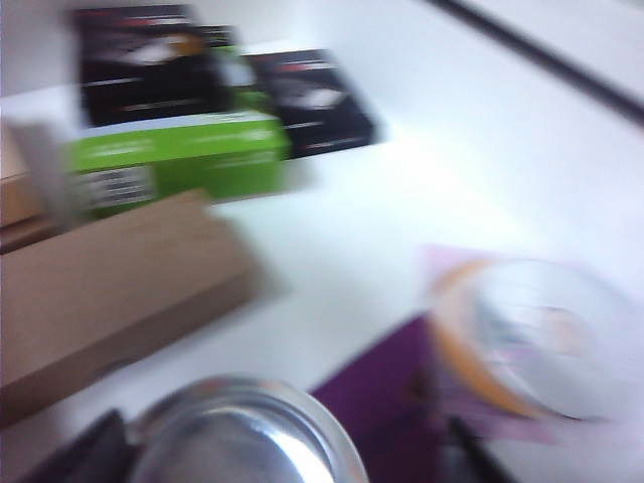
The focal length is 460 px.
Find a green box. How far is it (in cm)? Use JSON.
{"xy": [176, 155], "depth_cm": 31.8}
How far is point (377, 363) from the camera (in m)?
0.27
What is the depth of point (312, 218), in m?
0.35
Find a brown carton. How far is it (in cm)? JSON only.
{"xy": [112, 292], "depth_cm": 24.8}
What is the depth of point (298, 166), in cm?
38.7
